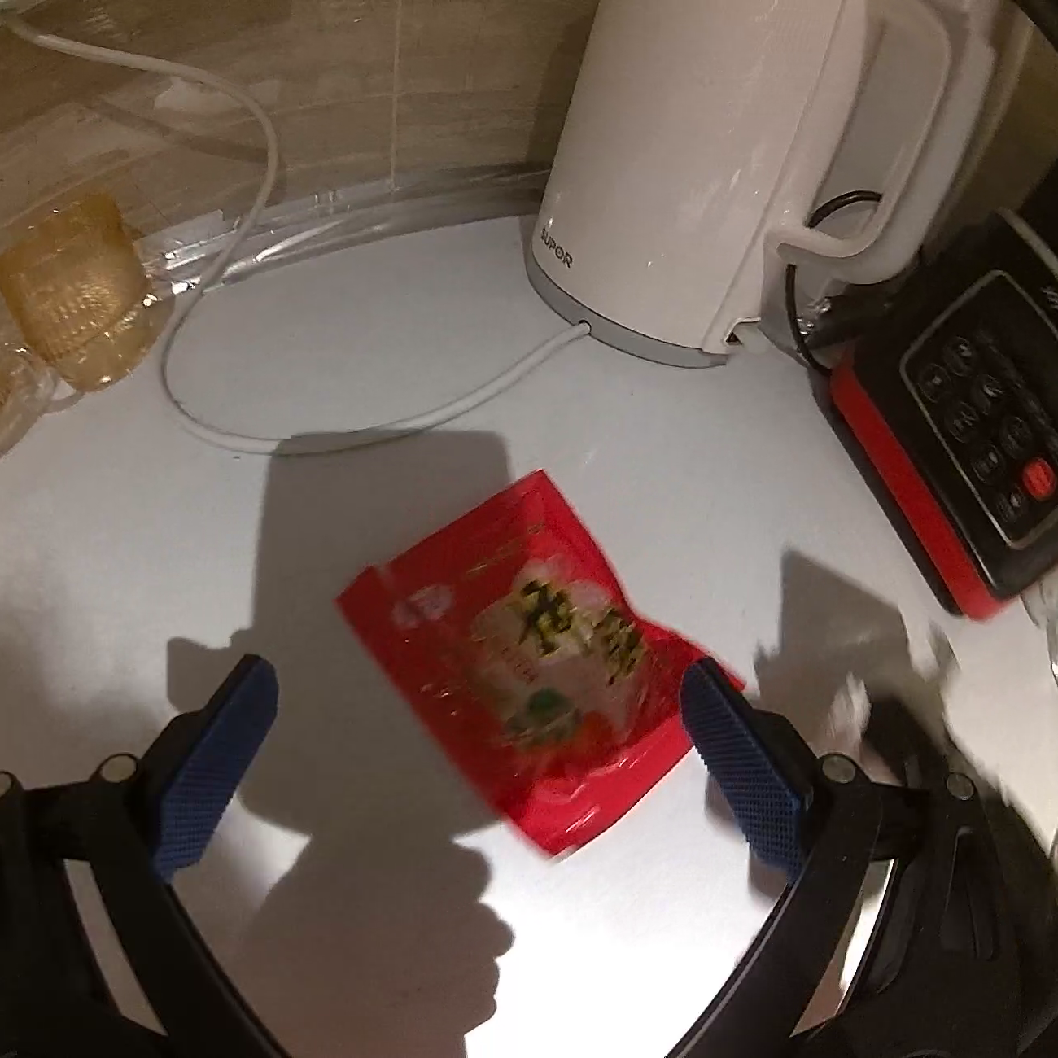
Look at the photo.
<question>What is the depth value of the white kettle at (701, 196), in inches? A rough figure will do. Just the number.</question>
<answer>7</answer>
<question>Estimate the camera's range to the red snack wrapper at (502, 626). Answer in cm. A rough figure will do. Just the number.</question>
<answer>16</answer>
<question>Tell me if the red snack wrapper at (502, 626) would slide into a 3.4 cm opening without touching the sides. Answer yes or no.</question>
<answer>No</answer>
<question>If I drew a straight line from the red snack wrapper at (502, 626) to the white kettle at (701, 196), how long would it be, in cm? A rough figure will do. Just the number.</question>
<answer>20</answer>
